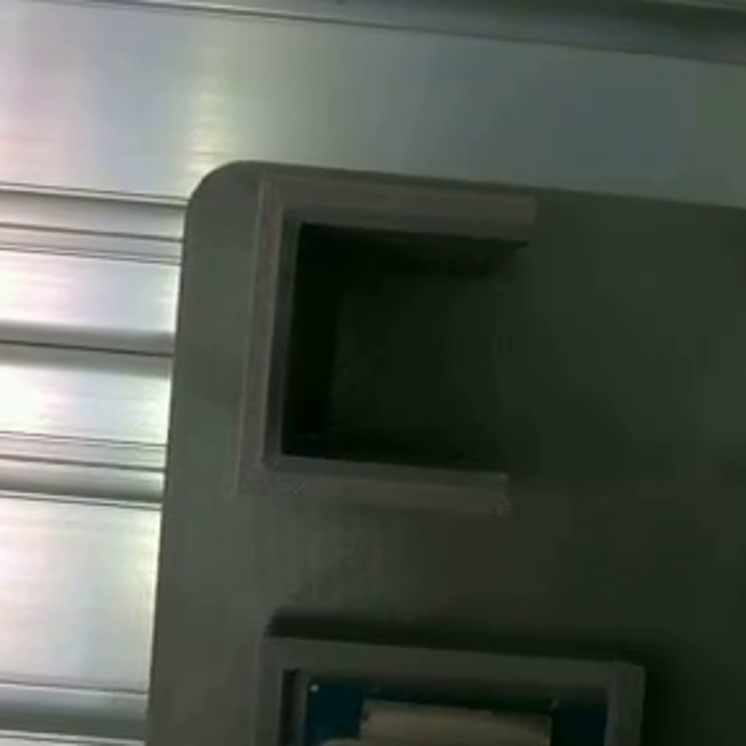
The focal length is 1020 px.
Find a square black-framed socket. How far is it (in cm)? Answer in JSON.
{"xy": [380, 303], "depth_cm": 15.9}
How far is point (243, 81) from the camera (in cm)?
16.3
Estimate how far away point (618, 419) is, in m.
0.161
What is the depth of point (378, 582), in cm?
16.1
